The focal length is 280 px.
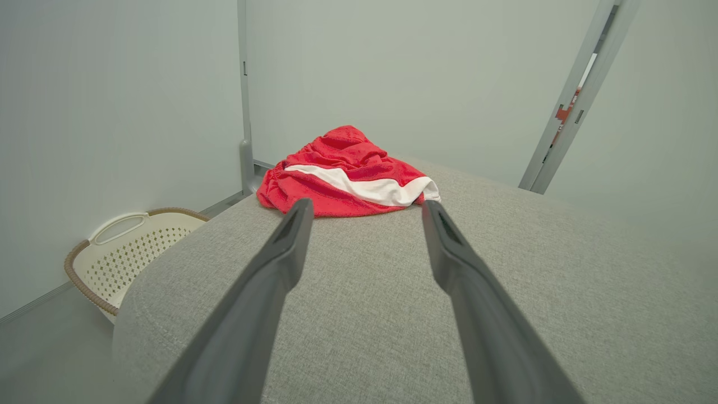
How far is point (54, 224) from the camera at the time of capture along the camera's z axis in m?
0.440

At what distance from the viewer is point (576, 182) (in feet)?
2.426

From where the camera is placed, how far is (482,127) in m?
0.767

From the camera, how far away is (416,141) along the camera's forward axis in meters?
0.847

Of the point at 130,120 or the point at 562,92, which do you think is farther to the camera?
the point at 562,92

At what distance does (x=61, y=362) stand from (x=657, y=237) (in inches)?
38.88

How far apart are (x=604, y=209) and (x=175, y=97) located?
43.72 inches

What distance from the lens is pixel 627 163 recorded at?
26.68 inches

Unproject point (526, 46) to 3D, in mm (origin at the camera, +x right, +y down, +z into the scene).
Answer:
(413, -360, 660)

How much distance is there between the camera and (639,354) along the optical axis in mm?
216

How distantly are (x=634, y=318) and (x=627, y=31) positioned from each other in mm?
682

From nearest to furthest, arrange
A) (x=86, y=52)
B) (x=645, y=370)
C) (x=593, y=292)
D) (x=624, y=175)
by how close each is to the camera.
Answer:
(x=645, y=370)
(x=593, y=292)
(x=86, y=52)
(x=624, y=175)

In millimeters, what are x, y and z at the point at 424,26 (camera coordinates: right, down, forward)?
(176, -441, 718)

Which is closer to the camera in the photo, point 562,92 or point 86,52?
point 86,52

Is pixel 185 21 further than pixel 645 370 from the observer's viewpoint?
Yes

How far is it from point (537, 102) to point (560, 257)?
0.547 meters

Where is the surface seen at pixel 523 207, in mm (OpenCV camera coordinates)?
(252, 23, 414)

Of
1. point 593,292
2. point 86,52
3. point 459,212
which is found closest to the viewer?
point 593,292

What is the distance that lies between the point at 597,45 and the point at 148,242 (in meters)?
1.125

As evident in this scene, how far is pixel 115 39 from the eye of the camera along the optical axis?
44.1cm

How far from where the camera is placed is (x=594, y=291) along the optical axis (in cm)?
27.1

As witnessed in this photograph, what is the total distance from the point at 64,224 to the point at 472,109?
0.930 m

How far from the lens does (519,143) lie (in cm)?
75.1
